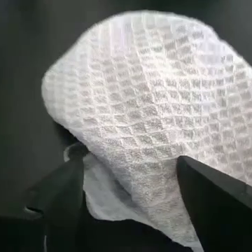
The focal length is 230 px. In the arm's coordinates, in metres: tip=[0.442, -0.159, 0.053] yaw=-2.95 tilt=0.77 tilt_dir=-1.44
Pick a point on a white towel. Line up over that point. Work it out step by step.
White towel: at (115, 189)
Where the gripper would land: (130, 167)
Offset right in the image ≈ -0.005 m
Offset up in the image ≈ -0.007 m
Image right, in the arm's axes = (cos(yaw), sin(yaw)) = (cos(-2.95), sin(-2.95)) = (-0.982, -0.190)
Image up, in the arm's axes = (-sin(yaw), cos(yaw)) = (0.190, -0.982)
Move = offset right × image right + offset up × image up = -0.005 × (-0.982, -0.190) + (-0.007) × (0.190, -0.982) = (0.004, 0.008) m
Target = tip + move = (0.442, -0.159) + (0.004, 0.008) = (0.446, -0.151) m
Distance to move = √(0.004² + 0.008²) = 0.009 m
Lined up before moving (within 0.02 m)? 0.009 < 0.02, so yes
